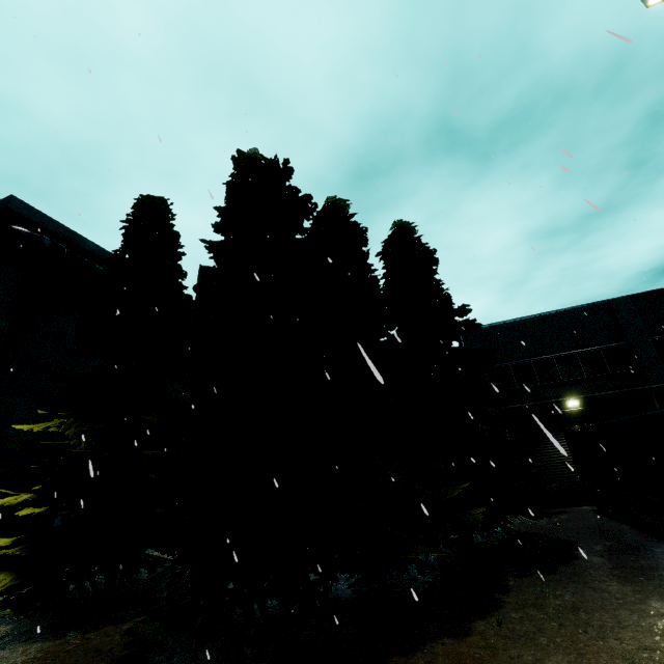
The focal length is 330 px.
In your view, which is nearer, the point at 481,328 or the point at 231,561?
the point at 231,561

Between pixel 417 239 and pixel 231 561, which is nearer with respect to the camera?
pixel 231 561

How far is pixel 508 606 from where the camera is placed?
6957mm

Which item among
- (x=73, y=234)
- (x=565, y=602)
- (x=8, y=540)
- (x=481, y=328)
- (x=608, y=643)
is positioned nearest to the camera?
(x=608, y=643)

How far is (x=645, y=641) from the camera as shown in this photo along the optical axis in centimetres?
527

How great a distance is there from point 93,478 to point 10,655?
3667 mm

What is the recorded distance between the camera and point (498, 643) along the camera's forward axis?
5.67 meters

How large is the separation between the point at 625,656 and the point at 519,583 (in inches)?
130

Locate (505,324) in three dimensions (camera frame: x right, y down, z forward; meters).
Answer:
(10.64, -0.48, 20.33)

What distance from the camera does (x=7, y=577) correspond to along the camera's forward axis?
391 inches

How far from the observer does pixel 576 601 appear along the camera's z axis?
6.85m

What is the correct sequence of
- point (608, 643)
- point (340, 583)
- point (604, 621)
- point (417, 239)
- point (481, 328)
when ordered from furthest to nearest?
point (481, 328)
point (417, 239)
point (340, 583)
point (604, 621)
point (608, 643)

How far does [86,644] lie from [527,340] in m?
21.9

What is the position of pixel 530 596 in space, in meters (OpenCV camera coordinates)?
(4.38, 5.82, 7.32)

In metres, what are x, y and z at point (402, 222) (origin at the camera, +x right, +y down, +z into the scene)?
(3.57, -5.58, 16.92)

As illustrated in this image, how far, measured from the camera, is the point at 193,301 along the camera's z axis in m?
11.2

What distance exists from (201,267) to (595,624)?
43.0 ft

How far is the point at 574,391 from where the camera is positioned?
18047 mm

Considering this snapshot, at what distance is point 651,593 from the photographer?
6789mm

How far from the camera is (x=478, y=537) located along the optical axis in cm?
1266

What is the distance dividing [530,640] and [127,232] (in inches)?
763

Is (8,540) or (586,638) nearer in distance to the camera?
(586,638)

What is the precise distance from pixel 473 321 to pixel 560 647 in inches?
379
